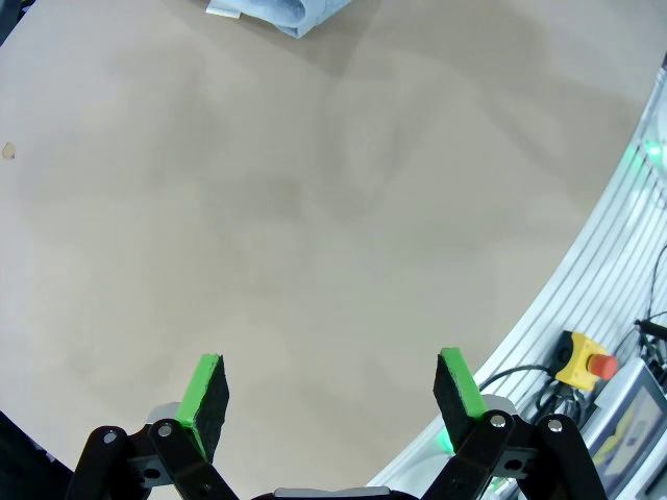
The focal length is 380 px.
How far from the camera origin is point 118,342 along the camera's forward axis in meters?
0.295

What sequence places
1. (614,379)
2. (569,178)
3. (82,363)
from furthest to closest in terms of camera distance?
(614,379)
(569,178)
(82,363)

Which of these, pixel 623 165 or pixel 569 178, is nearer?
pixel 569 178

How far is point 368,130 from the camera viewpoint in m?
0.304

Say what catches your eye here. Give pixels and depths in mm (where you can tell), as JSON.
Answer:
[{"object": "emergency-stop button", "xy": [591, 363], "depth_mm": 472}, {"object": "grey-blue towel", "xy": [281, 11]}]

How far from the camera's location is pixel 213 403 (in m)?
0.116

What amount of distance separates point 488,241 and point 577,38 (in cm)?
27.8

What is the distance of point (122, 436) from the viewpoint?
0.084m

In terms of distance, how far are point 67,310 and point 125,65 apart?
22.4 cm

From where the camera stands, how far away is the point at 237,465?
330 millimetres

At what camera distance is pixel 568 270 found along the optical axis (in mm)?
516

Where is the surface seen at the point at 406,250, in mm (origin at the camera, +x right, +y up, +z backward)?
(64, 5, -325)

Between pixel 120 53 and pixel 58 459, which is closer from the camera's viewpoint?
pixel 120 53

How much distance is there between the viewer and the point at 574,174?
1.128 feet

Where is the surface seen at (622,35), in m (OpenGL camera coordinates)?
(0.386, 0.294, -0.333)

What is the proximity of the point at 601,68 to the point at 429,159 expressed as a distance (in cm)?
27.9

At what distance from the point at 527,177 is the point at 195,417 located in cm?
35.3

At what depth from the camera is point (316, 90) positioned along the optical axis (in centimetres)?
29.1
